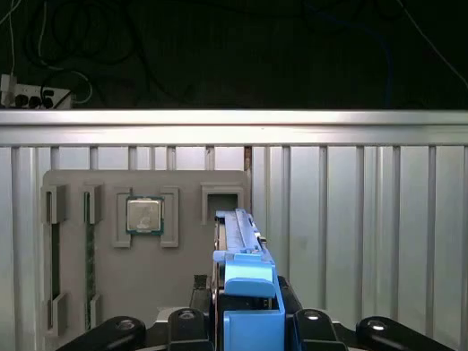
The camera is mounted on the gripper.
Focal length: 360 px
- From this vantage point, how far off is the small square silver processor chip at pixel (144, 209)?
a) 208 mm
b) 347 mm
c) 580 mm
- b)
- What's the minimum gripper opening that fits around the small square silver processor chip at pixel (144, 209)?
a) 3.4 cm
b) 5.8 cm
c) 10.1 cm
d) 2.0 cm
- a)
